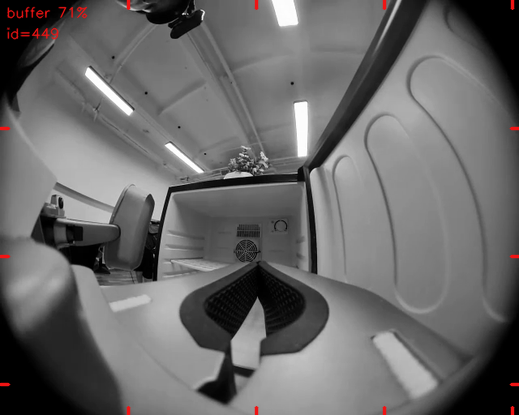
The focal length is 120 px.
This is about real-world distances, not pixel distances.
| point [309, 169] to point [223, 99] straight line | 250 centimetres. |
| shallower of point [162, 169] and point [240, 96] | Point [240, 96]. |
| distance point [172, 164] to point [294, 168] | 360 centimetres. |
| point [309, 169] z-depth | 20 centimetres. |
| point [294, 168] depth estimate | 330 centimetres. |
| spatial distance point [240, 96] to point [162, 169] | 317 centimetres. |
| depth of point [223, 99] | 174 centimetres. |
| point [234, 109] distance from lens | 204 centimetres. |
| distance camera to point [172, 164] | 317 centimetres. |
